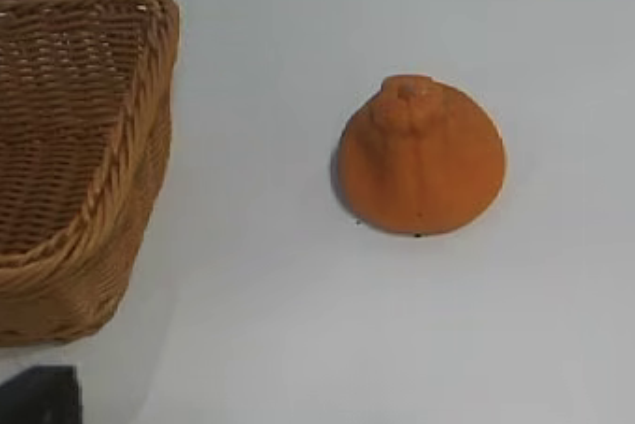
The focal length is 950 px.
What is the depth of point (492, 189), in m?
0.52
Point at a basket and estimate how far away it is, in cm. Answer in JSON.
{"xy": [0, 155], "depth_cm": 57.8}
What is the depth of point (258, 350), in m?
0.48
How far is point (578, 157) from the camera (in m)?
0.55
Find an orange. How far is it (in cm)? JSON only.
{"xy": [423, 155], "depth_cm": 49.8}
